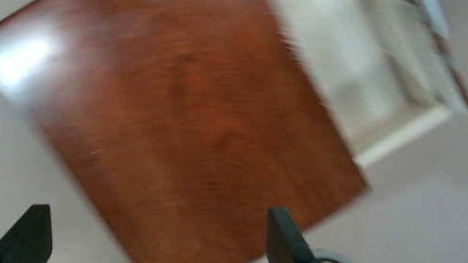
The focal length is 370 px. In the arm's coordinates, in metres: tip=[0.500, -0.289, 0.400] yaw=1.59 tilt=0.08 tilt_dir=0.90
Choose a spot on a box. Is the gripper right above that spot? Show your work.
Box: pixel (179, 139)
Going straight down, the gripper lands at: (159, 123)
Offset right in the picture ~ 0.020 m
Offset up in the picture ~ -0.017 m
Picture right, in the arm's axes = (cos(yaw), sin(yaw)) = (cos(1.59), sin(1.59)) = (-0.019, 1.000)
Picture up, in the arm's axes = (-sin(yaw), cos(yaw)) = (-1.000, -0.019)
Move = offset right * picture right + offset up * picture up = 0.020 * (-0.019, 1.000) + (-0.017) * (-1.000, -0.019) = (0.017, 0.020) m
Goal = tip + move = (0.500, -0.289) + (0.017, 0.020) = (0.517, -0.269) m
Distance to move = sqrt(0.017**2 + 0.020**2) = 0.026 m
Lined up (within 0.02 m)? 0.026 >= 0.02, so no
